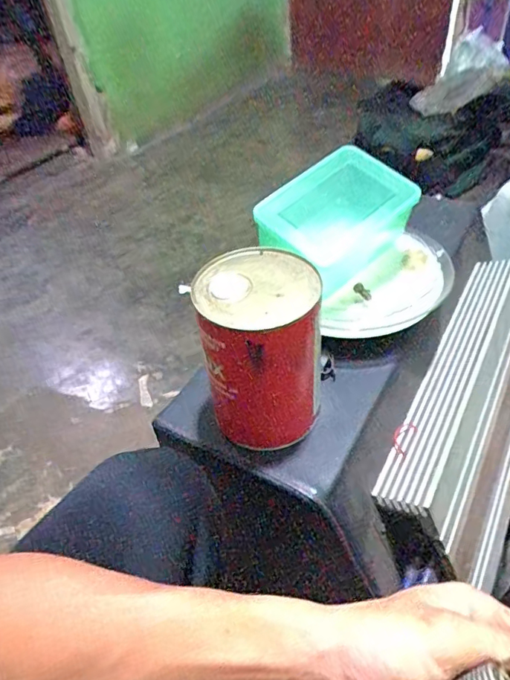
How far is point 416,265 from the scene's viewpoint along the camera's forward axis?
55.6 cm

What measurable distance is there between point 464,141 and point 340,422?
4.029ft

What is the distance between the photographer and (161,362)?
109.0 cm

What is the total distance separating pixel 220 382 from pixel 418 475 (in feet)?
0.70

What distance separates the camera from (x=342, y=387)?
1.580ft

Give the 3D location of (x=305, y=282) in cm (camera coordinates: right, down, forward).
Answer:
(3.8, -4.3, 37.0)

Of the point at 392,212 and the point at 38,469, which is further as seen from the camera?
the point at 38,469

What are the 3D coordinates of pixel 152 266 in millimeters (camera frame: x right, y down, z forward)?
(-316, -225, 1505)

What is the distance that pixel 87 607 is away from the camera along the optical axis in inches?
10.74

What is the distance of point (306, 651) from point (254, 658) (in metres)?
0.03

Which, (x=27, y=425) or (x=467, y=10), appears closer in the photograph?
(x=27, y=425)

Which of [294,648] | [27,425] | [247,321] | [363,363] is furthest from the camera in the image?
[27,425]

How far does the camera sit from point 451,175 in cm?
141.9

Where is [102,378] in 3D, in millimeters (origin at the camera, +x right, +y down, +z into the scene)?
(-335, 84, 1080)

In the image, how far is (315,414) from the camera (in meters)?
0.45

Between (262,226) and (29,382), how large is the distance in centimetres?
81.8

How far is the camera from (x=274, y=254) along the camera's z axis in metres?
0.40

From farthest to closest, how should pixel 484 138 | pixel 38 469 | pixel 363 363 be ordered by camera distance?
pixel 484 138
pixel 38 469
pixel 363 363

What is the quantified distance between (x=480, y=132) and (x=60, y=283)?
1.27 m

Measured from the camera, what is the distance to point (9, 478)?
3.017 ft

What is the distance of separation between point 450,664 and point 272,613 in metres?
0.09

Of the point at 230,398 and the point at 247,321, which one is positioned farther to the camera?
the point at 230,398

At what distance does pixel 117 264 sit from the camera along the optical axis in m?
1.47
